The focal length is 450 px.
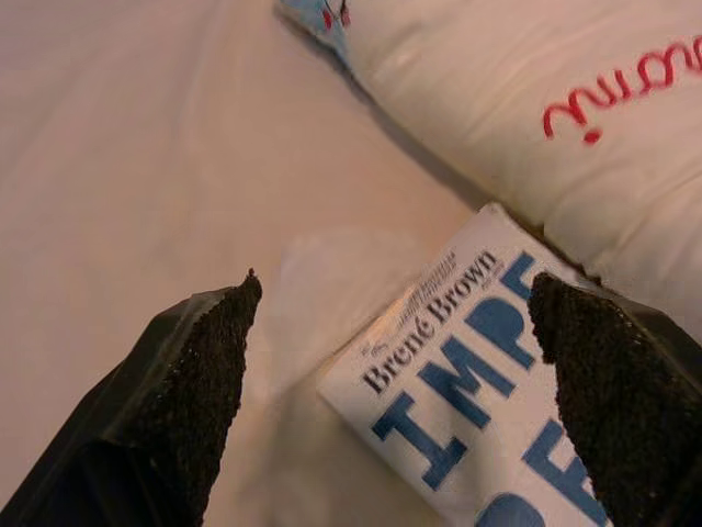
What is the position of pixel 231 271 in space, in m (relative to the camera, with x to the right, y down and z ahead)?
(-0.078, 0.009, 0.285)

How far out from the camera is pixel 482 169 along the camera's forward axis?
26.4cm

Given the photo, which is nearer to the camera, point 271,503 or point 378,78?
point 271,503

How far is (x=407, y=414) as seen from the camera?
21.7cm

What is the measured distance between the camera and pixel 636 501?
0.224 ft

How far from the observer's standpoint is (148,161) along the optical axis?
1.151ft

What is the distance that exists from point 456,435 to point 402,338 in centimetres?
5.4

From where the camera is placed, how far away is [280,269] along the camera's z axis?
281mm

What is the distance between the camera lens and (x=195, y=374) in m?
0.07

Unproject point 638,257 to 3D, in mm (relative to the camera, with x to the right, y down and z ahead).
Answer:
(134, 0, 206)

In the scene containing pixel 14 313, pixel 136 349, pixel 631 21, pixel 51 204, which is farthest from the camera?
pixel 51 204

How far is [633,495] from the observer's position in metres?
0.07

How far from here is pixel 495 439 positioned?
20.6 centimetres

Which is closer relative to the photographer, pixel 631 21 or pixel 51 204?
pixel 631 21

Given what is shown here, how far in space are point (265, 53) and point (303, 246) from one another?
0.23m

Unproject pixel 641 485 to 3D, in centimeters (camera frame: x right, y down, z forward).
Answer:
(4.4, 3.5, 6.7)

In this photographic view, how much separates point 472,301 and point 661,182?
103 millimetres

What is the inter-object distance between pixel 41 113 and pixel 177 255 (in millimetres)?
233

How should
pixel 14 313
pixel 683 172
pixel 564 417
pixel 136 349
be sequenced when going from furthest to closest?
pixel 14 313, pixel 683 172, pixel 564 417, pixel 136 349

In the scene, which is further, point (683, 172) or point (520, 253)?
point (520, 253)

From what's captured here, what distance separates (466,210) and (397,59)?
110 mm

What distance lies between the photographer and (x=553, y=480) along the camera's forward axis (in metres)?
0.20

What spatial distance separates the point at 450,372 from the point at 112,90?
393 millimetres
